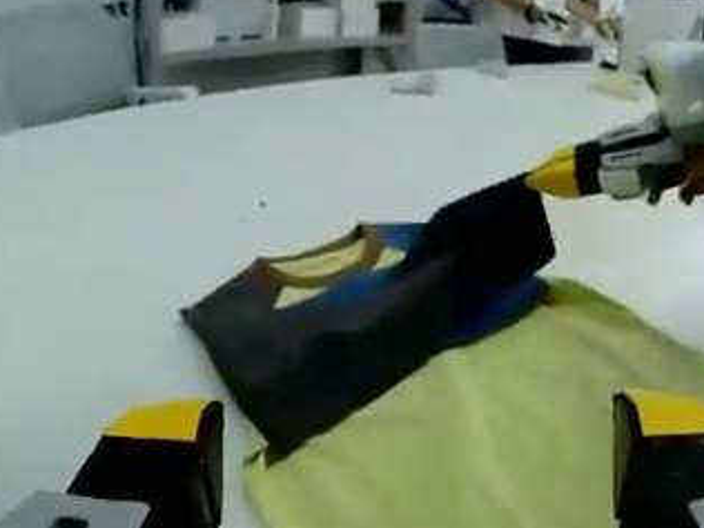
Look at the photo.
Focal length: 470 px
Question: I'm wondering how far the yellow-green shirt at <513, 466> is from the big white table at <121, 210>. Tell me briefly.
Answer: Straight line: 51.3 cm.

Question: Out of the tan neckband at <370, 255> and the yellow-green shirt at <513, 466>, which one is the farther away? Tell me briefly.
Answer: The tan neckband is deeper.

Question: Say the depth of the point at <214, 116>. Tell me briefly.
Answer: Looks like 88.4 cm.

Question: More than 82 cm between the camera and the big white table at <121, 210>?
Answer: no

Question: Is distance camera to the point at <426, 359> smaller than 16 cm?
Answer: no

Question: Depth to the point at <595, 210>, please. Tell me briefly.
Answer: 57.5 cm.

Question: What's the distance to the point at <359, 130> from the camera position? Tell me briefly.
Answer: It's roughly 82.9 cm from the lens.

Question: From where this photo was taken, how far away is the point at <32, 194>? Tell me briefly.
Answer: About 57.5 cm.

